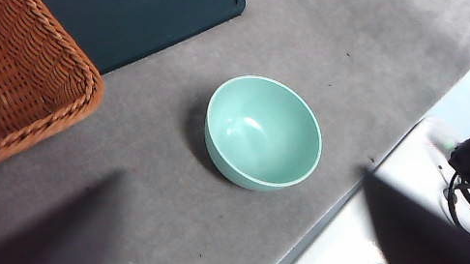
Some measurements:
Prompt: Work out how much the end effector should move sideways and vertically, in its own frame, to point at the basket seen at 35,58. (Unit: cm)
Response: You'd move 19.0 cm to the left and 5.7 cm down.

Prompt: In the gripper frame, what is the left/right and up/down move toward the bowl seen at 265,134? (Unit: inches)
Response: To center the bowl seen at 265,134 on the tool axis, the gripper moves 0.9 in to the right and 6.2 in down.

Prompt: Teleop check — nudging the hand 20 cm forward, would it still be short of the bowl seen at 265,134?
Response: Yep.

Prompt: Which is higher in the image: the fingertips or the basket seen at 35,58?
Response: In the image, the basket seen at 35,58 appears higher than the fingertips.

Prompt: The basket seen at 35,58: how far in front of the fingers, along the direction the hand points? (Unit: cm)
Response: Something like 27.6 cm.

